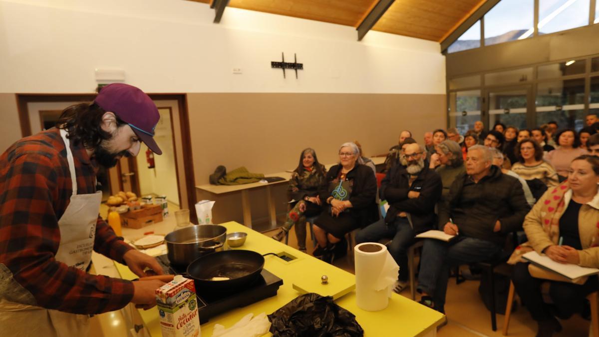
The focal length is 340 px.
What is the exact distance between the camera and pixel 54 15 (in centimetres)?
357

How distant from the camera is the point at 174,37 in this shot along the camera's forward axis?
4309 mm

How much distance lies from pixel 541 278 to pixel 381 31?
18.1ft

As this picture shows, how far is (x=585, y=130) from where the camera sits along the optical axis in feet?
15.0

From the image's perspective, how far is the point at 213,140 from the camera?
15.6 ft

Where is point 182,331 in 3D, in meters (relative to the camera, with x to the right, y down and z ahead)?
(-0.33, 0.46, 0.96)

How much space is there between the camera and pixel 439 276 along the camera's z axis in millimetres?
2455

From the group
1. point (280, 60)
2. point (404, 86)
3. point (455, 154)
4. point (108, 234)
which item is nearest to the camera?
point (108, 234)

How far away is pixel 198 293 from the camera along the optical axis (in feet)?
3.92

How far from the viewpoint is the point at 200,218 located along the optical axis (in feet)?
6.68

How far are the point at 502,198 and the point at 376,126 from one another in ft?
13.9

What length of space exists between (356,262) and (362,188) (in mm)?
2177

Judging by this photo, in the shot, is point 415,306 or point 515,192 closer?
point 415,306

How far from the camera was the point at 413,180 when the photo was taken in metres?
3.00

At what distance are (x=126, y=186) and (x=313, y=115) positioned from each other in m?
3.12

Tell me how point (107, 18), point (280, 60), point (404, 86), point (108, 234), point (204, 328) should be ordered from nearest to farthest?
point (204, 328) → point (108, 234) → point (107, 18) → point (280, 60) → point (404, 86)

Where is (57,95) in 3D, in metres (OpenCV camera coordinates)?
(-2.63, -0.79, 3.74)

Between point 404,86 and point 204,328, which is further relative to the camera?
point 404,86

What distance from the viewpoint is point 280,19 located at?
17.1ft

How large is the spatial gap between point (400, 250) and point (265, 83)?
11.0ft

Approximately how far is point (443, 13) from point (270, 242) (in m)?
6.63

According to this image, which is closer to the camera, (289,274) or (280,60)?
(289,274)

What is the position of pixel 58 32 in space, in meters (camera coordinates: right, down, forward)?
(-2.53, -1.43, 3.61)
